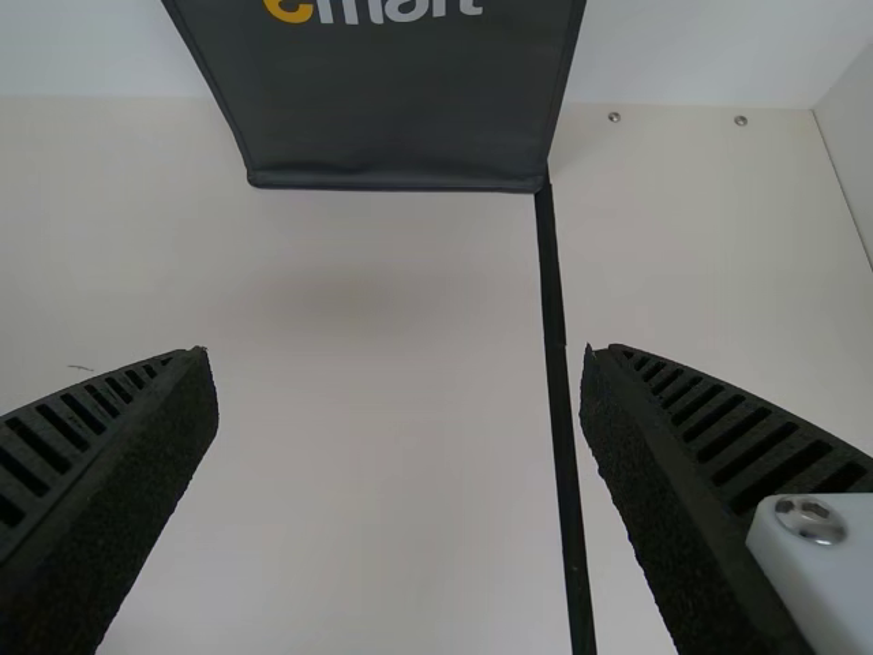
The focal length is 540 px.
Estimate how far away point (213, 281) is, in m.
0.49
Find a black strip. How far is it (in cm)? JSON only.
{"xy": [550, 266], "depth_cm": 50.1}
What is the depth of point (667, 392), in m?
0.09
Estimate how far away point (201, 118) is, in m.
0.57
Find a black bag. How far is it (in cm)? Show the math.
Location: (344, 94)
Edge pixels: (216, 96), (561, 96)
Size in the image = 561 - 216 = 345 px
True size: about 28.5 cm
Depth = focal length * true size / size in the image = 540 * 28.5 / 345 = 44.6 cm
